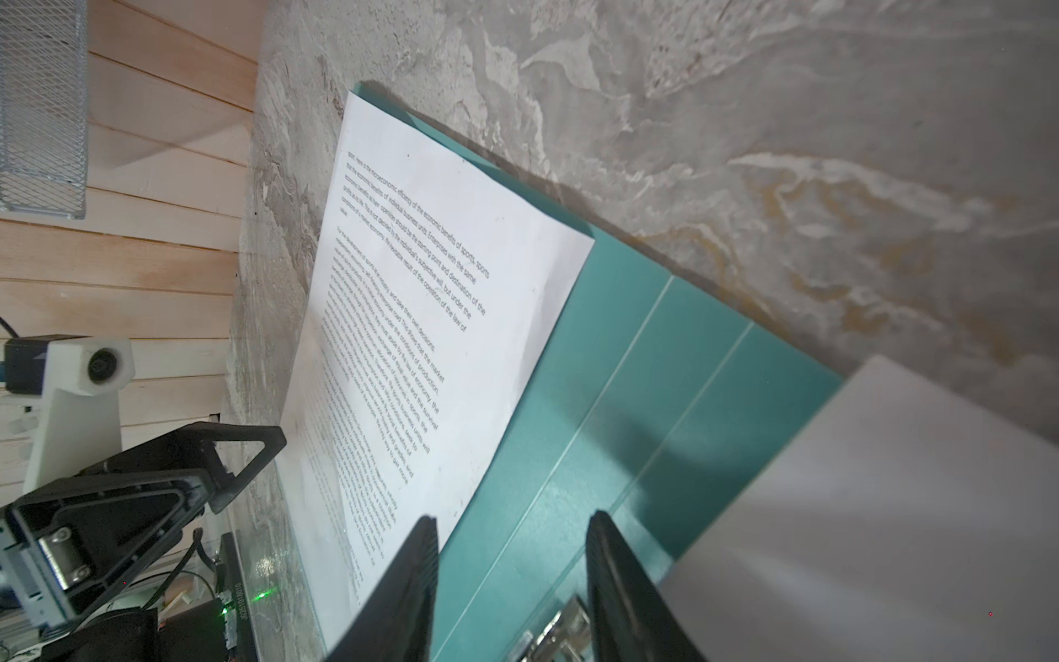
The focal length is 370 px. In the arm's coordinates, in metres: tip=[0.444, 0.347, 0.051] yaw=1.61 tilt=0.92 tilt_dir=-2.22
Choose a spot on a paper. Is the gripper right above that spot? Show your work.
Paper: at (447, 270)
Going straight down, the gripper lands at: (562, 504)
Offset right in the picture ≈ -0.059 m
Offset up in the picture ≈ 0.076 m
Picture right, in the arm's axes = (cos(yaw), sin(yaw)) = (cos(1.61), sin(1.61)) = (-0.039, 0.999)
Picture up, in the arm's axes = (-sin(yaw), cos(yaw)) = (-0.999, -0.039)
Move = offset right * picture right + offset up * picture up = -0.059 * (-0.039, 0.999) + 0.076 * (-0.999, -0.039) = (-0.074, -0.062) m
Target = tip + move = (0.444, 0.347) + (-0.074, -0.062) = (0.370, 0.285) m
Distance to move = sqrt((-0.074)^2 + (-0.062)^2) = 0.097 m
Lined up (within 0.02 m)? 0.097 >= 0.02, so no
